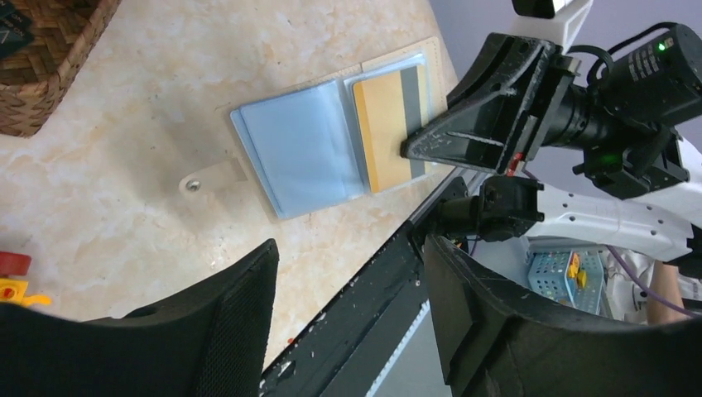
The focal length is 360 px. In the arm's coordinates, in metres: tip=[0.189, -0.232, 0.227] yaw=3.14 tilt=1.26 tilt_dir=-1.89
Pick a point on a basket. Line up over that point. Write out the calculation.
Basket: pixel (40, 70)
Spot straight below the gripper: (178, 268)
Gap right in the picture ≈ -0.113 m
Gap up in the picture ≈ 0.131 m
Picture right, in the arm's axes = (cos(yaw), sin(yaw)) = (cos(3.14), sin(3.14)) = (-1.000, 0.002)
Picture up, in the arm's axes = (-sin(yaw), cos(yaw)) = (-0.002, -1.000)
Move = gap right × picture right + gap up × picture up = -0.113 × (-1.000, 0.002) + 0.131 × (-0.002, -1.000) = (0.113, -0.131) m
New position = tip + move = (0.189, -0.232) + (0.113, -0.131) = (0.302, -0.363) m
Length of the move = √(0.113² + (-0.131)²) = 0.173 m
Already lined up (within 0.02 m)? 0.173 ≥ 0.02, so no
